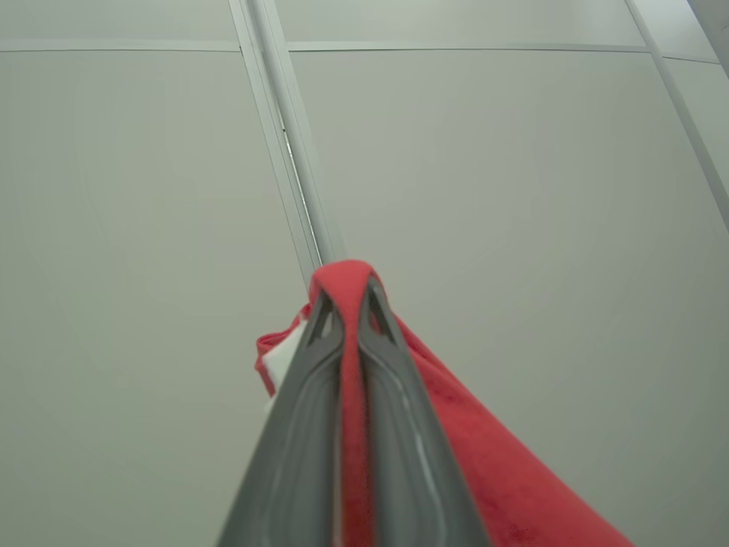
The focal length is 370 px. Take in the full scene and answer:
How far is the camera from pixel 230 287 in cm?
46.8

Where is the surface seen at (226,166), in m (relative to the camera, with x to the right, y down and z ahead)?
(-0.191, -0.149, 0.508)

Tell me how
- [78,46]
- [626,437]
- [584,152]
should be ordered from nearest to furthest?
[78,46], [626,437], [584,152]

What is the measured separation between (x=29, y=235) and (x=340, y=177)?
39.2 centimetres

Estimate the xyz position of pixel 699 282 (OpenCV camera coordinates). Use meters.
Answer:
(0.728, 0.019, 0.790)

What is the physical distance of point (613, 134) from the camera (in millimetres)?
793

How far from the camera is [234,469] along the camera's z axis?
415mm

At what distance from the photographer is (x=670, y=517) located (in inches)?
25.28

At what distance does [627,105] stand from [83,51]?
1053 millimetres

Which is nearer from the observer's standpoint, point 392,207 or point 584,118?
point 392,207

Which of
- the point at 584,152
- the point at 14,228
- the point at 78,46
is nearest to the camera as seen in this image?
the point at 14,228

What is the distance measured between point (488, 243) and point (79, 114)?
62.2 centimetres

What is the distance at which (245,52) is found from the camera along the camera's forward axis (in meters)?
0.56

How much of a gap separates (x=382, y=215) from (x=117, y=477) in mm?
454

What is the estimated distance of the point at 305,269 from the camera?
0.52m

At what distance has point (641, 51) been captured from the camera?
891 millimetres

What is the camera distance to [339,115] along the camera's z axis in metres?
0.59

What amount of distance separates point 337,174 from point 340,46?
236 mm

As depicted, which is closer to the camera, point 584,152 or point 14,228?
point 14,228

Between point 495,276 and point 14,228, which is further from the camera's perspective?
point 495,276

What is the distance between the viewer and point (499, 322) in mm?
598

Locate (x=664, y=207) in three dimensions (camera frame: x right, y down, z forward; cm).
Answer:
(65.9, -14.4, 79.9)

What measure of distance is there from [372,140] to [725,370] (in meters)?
0.88
